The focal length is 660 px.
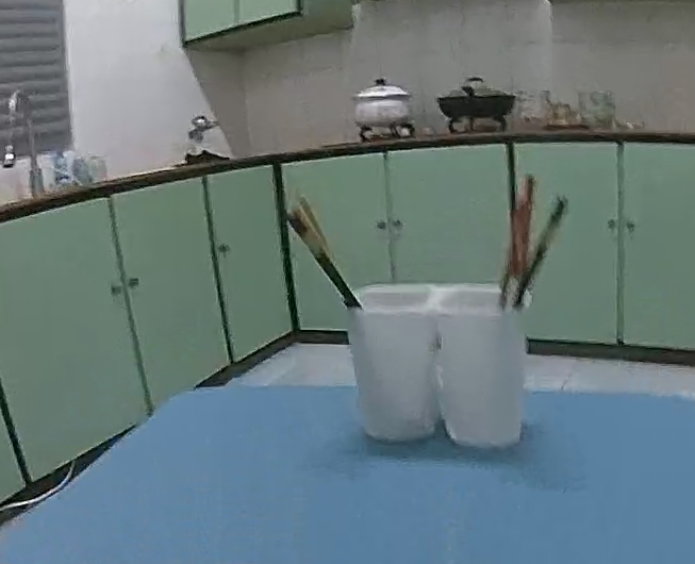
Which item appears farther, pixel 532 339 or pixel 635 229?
pixel 532 339

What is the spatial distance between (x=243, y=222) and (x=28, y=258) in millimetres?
952

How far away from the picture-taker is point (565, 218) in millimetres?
2107

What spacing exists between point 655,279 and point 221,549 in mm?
1925

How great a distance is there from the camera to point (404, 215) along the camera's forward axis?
7.852 ft

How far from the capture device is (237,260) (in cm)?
240.6

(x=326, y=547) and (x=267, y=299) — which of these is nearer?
(x=326, y=547)

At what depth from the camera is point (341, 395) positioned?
2.250ft

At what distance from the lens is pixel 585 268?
6.914 feet

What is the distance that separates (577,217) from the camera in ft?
6.834

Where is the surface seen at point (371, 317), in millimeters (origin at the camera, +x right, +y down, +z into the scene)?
(20, 29, 535)

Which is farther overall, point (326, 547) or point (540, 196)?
point (540, 196)

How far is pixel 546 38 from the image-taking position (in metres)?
2.502

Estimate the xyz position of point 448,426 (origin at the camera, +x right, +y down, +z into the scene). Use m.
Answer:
(0.087, 0.124, 0.551)

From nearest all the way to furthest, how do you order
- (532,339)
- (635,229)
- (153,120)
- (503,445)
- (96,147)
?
1. (503,445)
2. (635,229)
3. (532,339)
4. (96,147)
5. (153,120)

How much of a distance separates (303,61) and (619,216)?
68.81 inches

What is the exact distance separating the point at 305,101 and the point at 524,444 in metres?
2.799

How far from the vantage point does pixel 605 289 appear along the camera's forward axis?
2.087 m

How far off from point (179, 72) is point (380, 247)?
130.3 cm

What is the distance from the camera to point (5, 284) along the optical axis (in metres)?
1.553

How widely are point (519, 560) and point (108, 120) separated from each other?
2548mm

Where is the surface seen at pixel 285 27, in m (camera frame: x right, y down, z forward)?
(-0.302, -1.145, 2.765)

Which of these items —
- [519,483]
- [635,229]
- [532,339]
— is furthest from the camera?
[532,339]
